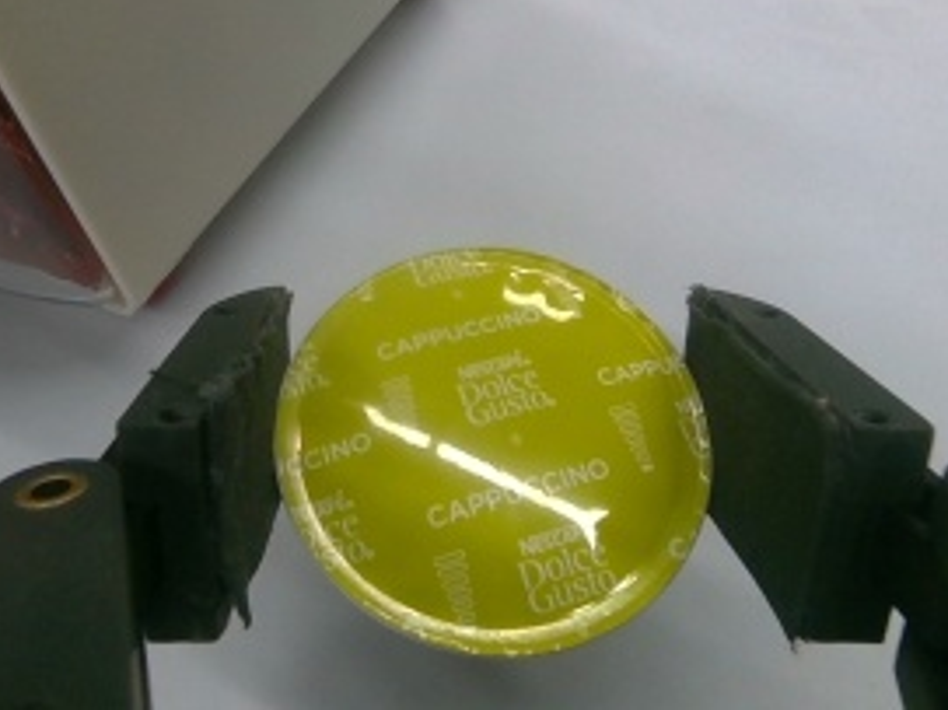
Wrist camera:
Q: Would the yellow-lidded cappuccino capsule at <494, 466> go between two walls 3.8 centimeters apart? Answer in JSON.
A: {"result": false}
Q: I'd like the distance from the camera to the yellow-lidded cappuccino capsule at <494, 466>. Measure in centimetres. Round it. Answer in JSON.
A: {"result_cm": 8}
